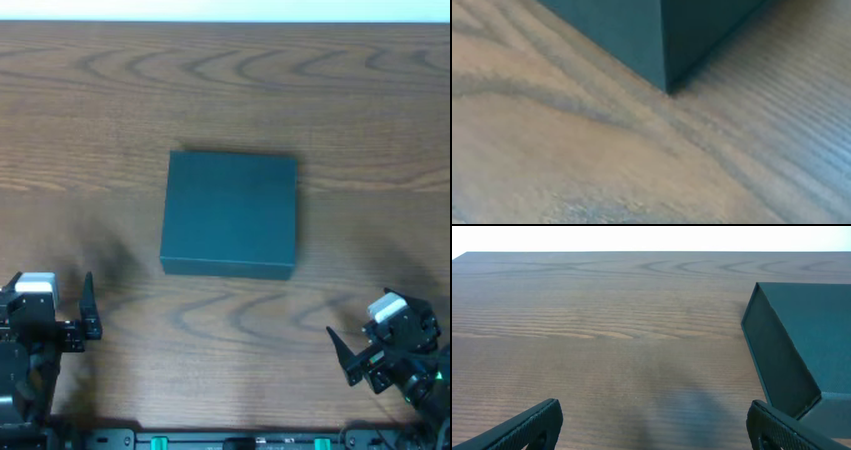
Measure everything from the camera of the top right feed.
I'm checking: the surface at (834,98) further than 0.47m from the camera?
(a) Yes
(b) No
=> b
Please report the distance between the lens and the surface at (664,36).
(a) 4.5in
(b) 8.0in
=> b
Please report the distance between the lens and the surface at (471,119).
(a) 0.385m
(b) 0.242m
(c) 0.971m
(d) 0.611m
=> b
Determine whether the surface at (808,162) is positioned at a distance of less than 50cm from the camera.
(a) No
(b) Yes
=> b
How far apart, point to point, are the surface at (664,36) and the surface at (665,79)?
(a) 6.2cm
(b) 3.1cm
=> b
